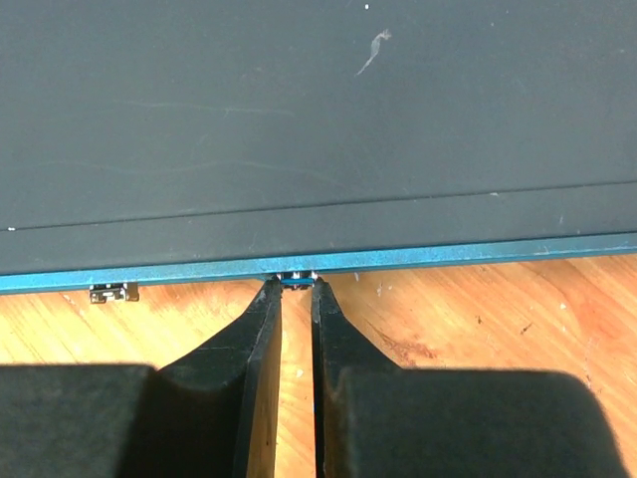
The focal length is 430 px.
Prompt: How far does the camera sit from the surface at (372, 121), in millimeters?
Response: 143 millimeters

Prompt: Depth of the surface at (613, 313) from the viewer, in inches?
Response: 7 inches

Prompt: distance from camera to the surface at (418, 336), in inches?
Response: 7 inches

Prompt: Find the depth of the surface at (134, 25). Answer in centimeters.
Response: 15 centimeters

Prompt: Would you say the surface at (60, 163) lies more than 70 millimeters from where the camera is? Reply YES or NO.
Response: YES

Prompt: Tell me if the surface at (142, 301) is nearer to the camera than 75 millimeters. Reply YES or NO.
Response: NO

